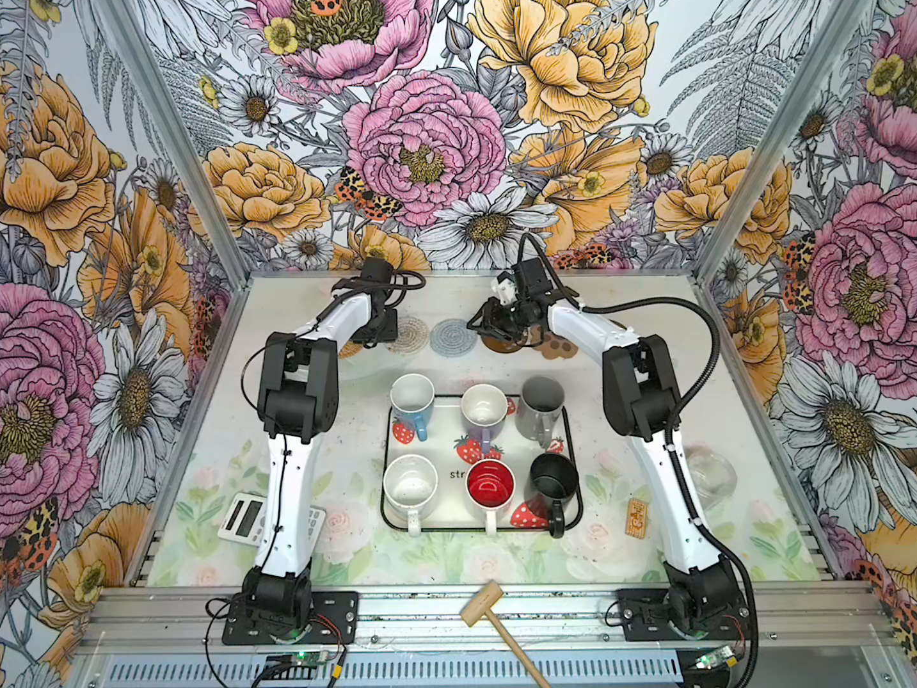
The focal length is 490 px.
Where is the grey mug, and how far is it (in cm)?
(542, 395), 90.8 cm
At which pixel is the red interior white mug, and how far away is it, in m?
(490, 484), 0.871 m
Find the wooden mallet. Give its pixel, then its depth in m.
(491, 593), 0.759 m
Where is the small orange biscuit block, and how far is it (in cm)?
(636, 525), 83.1 cm
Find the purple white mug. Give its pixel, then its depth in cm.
(485, 405), 93.1 cm
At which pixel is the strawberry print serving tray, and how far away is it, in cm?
(457, 461), 92.7 cm
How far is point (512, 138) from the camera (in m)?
1.01
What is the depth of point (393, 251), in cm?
124.3
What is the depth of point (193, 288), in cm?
107.6
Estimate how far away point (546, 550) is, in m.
0.82
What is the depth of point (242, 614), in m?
0.75
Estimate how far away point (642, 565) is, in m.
0.81
